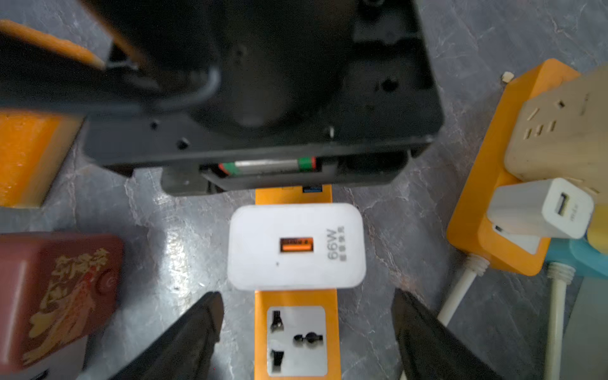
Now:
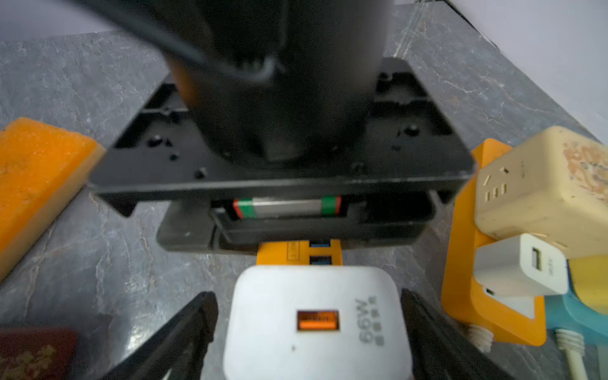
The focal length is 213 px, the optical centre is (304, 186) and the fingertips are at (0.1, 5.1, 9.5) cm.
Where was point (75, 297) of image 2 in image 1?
[113, 211]
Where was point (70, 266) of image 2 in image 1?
[101, 184]
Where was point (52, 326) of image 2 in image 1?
[100, 234]
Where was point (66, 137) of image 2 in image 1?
[57, 47]
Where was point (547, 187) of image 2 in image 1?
[606, 129]
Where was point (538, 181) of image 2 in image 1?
[597, 121]
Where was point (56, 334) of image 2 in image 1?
[106, 241]
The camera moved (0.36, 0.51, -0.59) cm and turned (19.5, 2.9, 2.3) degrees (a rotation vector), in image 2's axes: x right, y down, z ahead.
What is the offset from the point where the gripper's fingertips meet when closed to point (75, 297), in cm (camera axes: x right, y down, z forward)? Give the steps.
In image 1: (113, 211)
Lens distortion: small
Without the rotation = (113, 211) rotated by (-19.5, -2.9, -2.3) degrees = (71, 304)
Disparity in y = 304 − 297 = 7 px, too small to triangulate
Estimated depth ≈ 14.3 cm
Right of the camera ≈ -15.4 cm
Down from the camera ≈ 7.0 cm
From the fingertips = (right, down, depth) − fingertips = (-15.4, 7.0, 14.3) − (0.1, 5.1, 9.5) = (-15.5, 1.9, 4.8) cm
Is that point where the fingertips would close? no
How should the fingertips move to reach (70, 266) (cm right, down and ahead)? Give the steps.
In image 1: (101, 184)
Lens distortion: small
Without the rotation = (101, 184) rotated by (-19.5, -2.9, -2.3) degrees = (66, 271)
Disparity in y = 271 − 266 = 5 px, too small to triangulate
Estimated depth ≈ 15.1 cm
Right of the camera ≈ -16.6 cm
Down from the camera ≈ 5.3 cm
From the fingertips = (right, down, depth) − fingertips = (-16.6, 5.3, 15.1) − (0.1, 5.1, 9.5) = (-16.7, 0.2, 5.6) cm
Is that point where the fingertips would close? no
